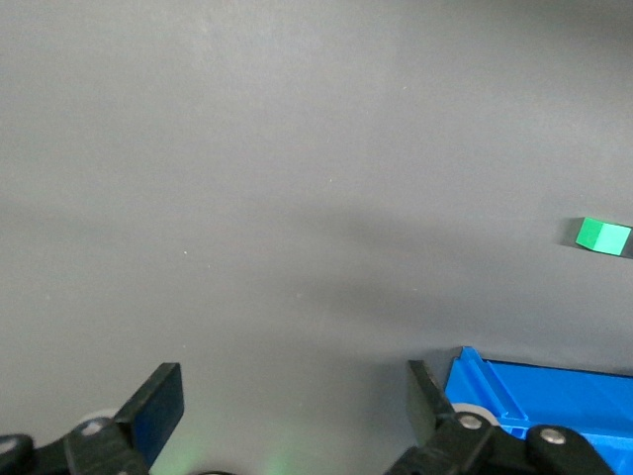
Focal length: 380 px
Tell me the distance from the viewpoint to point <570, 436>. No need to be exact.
4 inches
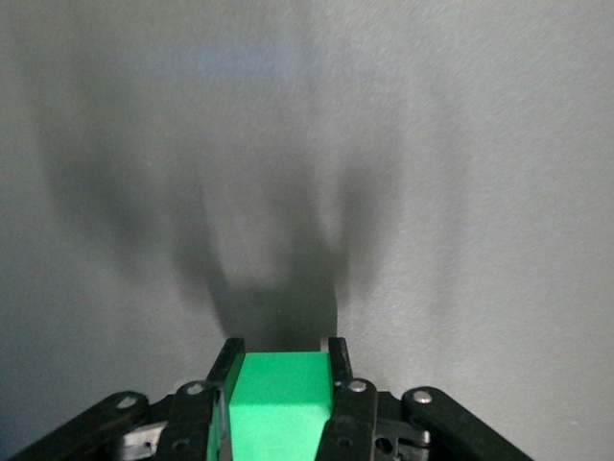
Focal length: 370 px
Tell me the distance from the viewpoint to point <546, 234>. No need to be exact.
6 inches
